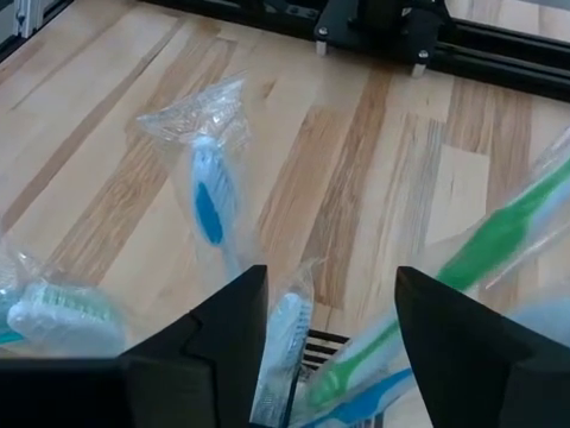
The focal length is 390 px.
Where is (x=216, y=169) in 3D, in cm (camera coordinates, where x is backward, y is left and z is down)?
(-9.7, 1.7, -1.1)

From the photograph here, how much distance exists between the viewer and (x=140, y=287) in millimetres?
279

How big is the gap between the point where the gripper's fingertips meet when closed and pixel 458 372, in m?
0.044

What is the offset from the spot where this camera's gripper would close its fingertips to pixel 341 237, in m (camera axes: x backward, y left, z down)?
(-0.195, -0.031, -0.001)

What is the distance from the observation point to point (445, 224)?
12.26 inches

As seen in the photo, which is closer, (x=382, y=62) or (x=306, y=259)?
(x=306, y=259)

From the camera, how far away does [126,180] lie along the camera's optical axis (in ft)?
1.082

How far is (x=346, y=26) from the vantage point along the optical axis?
1.341 feet

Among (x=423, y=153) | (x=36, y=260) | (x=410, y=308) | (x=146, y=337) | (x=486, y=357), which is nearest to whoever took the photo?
(x=486, y=357)

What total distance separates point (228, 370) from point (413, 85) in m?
0.398

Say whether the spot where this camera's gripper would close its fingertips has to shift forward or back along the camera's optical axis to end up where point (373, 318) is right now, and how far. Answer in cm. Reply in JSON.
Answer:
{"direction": "forward", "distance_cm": 16.0}

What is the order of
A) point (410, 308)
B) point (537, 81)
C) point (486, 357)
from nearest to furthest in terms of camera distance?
point (486, 357) < point (410, 308) < point (537, 81)

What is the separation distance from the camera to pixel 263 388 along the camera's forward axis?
14.7 centimetres

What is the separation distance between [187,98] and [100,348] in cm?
24.3

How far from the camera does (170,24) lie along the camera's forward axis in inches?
17.67

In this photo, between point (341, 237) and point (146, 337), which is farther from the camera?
point (341, 237)

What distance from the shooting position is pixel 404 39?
400mm

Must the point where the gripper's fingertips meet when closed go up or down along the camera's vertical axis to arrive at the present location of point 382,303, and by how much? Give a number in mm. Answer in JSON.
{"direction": "down", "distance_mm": 46}

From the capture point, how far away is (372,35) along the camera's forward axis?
15.88 inches

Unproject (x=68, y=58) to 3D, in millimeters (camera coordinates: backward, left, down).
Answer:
(-413, 230, -164)

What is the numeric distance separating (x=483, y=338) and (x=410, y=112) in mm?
350

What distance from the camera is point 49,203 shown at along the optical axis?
1.035 ft

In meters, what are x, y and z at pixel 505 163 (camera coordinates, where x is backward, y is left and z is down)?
(-0.346, -0.203, -0.046)

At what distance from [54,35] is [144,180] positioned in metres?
0.243

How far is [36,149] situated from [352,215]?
0.284 m

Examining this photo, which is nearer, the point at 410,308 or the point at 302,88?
the point at 410,308

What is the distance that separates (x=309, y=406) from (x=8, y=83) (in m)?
0.428
